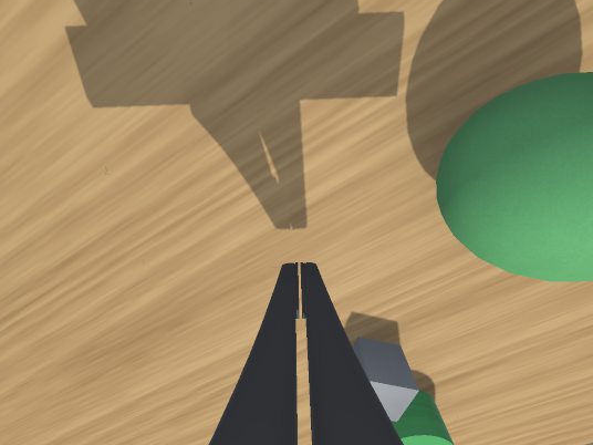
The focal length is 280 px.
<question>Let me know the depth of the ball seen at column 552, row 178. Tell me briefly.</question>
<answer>Maybe 71 millimetres.</answer>
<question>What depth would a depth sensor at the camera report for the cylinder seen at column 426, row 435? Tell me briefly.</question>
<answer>Its depth is about 170 millimetres.</answer>
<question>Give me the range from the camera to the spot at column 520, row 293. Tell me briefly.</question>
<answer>Looks like 161 millimetres.</answer>
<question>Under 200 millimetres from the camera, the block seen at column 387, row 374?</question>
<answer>Yes</answer>
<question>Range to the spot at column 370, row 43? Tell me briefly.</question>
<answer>About 106 millimetres.</answer>
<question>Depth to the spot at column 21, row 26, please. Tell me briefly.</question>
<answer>Around 102 millimetres.</answer>
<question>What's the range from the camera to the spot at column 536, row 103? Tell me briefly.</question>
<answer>The depth is 77 millimetres.</answer>
